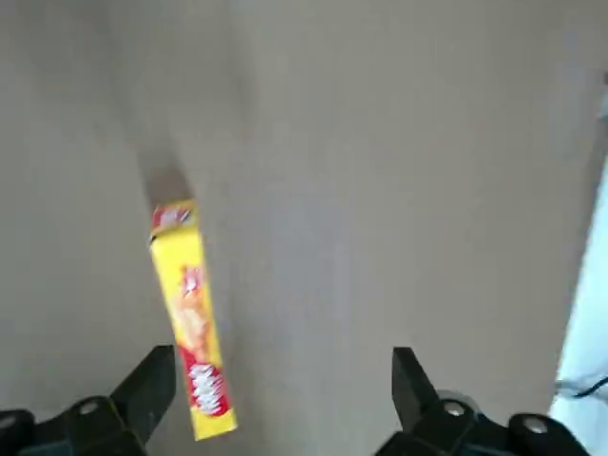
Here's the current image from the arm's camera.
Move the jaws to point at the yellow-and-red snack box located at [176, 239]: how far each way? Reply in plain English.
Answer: The offset is 88 millimeters to the left and 31 millimeters up.
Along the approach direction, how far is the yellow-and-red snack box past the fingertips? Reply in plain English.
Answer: The yellow-and-red snack box is 117 millimeters ahead.
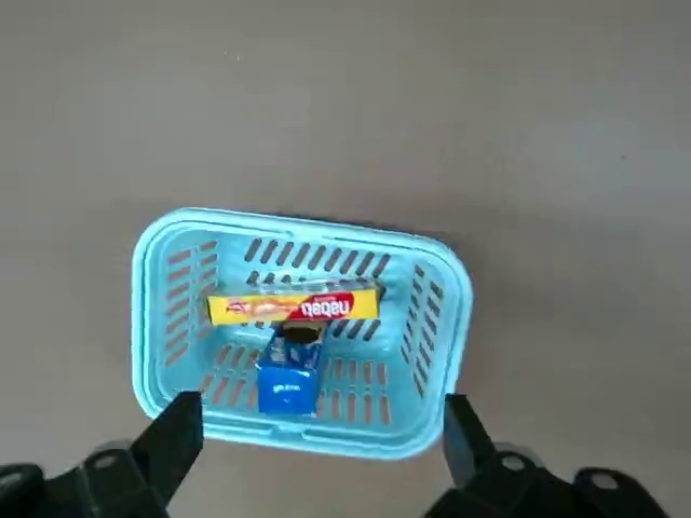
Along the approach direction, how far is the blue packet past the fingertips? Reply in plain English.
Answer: The blue packet is 270 millimeters ahead.
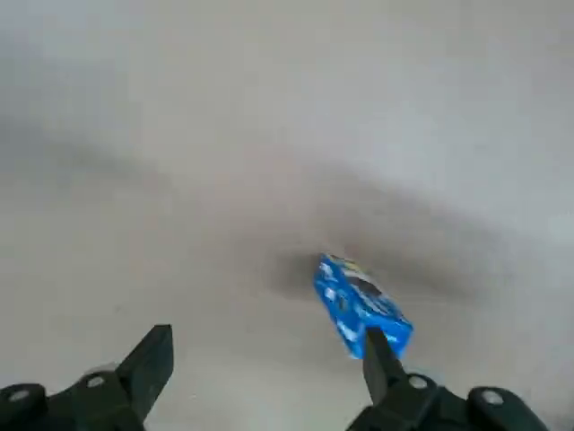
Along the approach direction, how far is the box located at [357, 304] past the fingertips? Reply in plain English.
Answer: The box is 220 millimeters ahead.
